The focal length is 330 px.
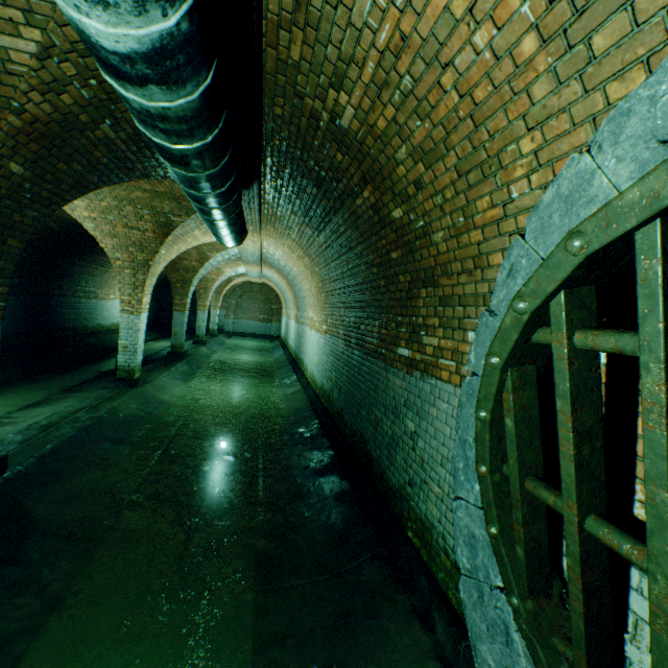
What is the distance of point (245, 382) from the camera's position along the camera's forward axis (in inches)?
490

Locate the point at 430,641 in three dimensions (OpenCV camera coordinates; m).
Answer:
(0.73, 2.31, 2.51)

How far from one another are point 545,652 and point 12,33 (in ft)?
16.3

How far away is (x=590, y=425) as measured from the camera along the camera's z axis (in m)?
1.25

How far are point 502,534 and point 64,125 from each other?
4.92 metres

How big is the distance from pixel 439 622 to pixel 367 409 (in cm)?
261

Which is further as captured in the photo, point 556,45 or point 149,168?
point 149,168

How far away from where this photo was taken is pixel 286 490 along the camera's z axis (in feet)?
16.5

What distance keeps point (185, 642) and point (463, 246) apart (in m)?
3.93

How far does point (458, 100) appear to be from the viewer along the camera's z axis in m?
1.98

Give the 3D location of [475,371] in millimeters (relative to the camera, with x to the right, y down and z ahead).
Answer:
(892, 234, 2105)

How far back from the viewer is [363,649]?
103 inches

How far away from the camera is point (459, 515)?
2.14 metres

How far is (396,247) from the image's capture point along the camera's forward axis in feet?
12.1

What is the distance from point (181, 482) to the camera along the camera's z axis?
5.17m

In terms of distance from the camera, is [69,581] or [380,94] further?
[69,581]

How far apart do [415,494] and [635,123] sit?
3.17 m

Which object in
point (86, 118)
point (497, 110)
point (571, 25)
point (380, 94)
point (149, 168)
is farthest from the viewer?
point (149, 168)

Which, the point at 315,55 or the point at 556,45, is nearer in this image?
the point at 556,45

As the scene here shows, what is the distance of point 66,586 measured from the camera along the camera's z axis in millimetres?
3029

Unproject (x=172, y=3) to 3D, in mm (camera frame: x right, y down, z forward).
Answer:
(-645, -1321, 1336)

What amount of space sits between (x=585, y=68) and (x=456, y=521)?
2449mm

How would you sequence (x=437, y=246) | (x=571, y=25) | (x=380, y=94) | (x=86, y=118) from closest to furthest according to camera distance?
(x=571, y=25) < (x=380, y=94) < (x=437, y=246) < (x=86, y=118)
